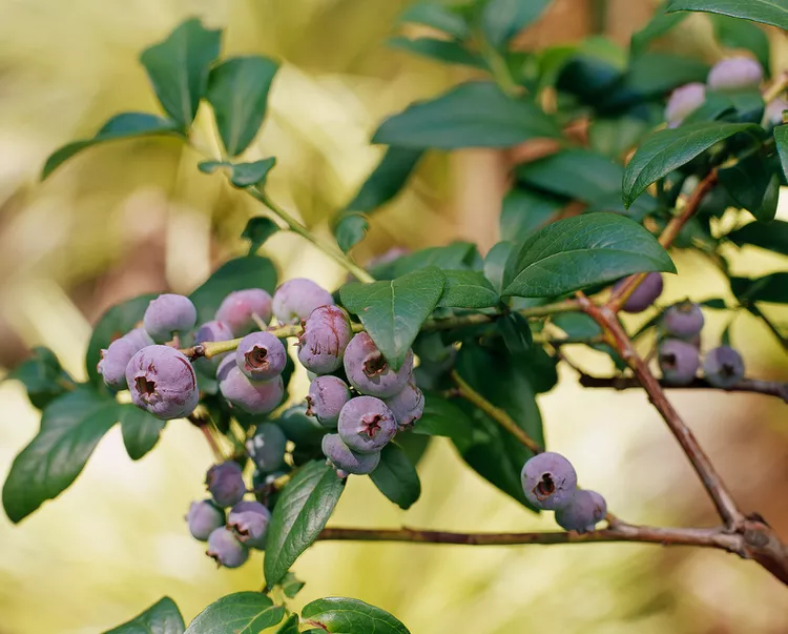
length the cluster of small unripe berries seen at (561, 492) please
(Unit: mm)
19 millimeters
From this photo, how wide is the green leaf seen at (467, 121)?
(A) 150 millimeters
(B) 75 millimeters
(C) 37 millimeters
(D) 18 millimeters
(D)
Work out whether the blueberry seen at (162, 382) or the green leaf seen at (467, 121) is the more distant one.
(A) the blueberry
(B) the green leaf
(B)
Am I right that the blueberry seen at (162, 382) is wider than 30 millimeters?
(A) Yes
(B) No
(B)
